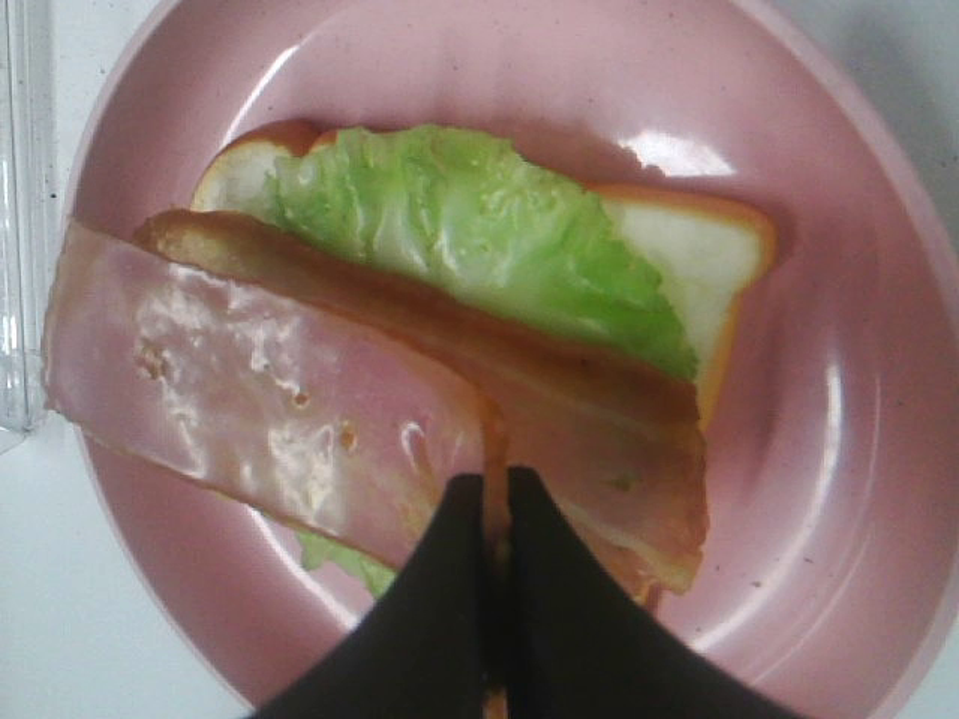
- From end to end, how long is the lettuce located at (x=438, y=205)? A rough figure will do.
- 8 centimeters
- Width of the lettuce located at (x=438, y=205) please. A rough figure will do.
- 3 centimeters
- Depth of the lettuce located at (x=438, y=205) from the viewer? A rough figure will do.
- 15 centimeters
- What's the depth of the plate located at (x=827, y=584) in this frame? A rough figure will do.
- 15 centimeters
